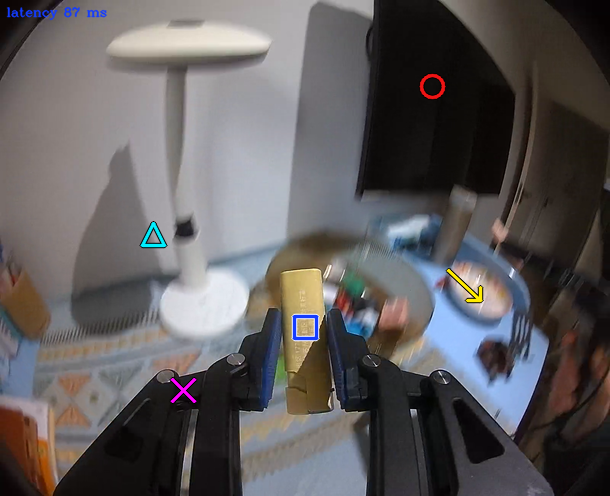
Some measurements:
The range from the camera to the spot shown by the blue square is 4 in.
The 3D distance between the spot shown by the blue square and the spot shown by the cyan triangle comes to 15 in.
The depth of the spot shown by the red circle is 13 in.
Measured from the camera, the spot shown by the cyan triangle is 14 in away.
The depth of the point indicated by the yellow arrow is 16 in.
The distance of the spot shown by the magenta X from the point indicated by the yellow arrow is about 23 in.
